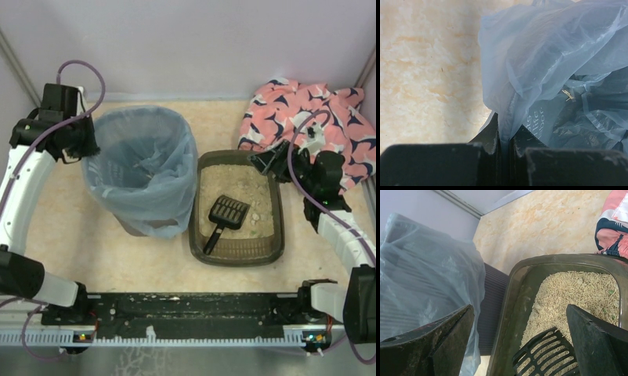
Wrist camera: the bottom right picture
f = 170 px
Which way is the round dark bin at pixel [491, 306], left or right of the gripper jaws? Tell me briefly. Should be left.
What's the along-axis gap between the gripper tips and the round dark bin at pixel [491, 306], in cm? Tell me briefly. The round dark bin at pixel [491, 306] is 11.3 cm ahead.
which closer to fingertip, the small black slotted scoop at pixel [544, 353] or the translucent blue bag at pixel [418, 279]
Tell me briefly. The small black slotted scoop — that one's closer.
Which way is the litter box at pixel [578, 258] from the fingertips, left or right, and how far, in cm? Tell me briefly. Something like 7.2 cm to the right.
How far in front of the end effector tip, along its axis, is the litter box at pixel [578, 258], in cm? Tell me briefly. The litter box at pixel [578, 258] is 8.4 cm ahead.
